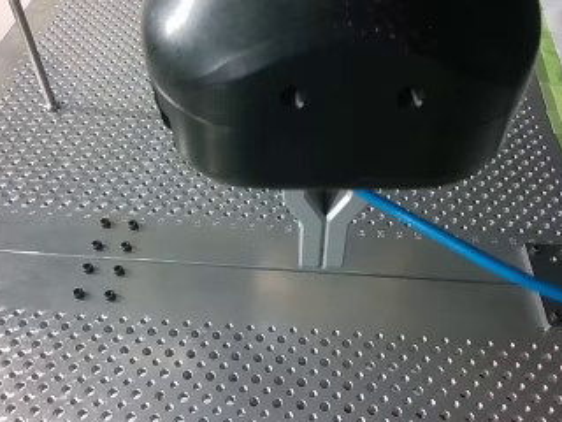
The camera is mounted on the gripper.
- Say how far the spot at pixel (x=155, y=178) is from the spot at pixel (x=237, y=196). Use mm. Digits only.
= 101
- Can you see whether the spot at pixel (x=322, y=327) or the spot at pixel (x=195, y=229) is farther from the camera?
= spot at pixel (x=195, y=229)
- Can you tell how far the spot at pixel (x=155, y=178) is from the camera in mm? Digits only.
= 626
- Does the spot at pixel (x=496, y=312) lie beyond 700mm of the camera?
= No.
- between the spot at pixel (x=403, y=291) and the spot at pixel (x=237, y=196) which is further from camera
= spot at pixel (x=237, y=196)
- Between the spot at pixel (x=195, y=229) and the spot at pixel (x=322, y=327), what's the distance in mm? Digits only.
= 176
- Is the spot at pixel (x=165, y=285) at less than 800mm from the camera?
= Yes.
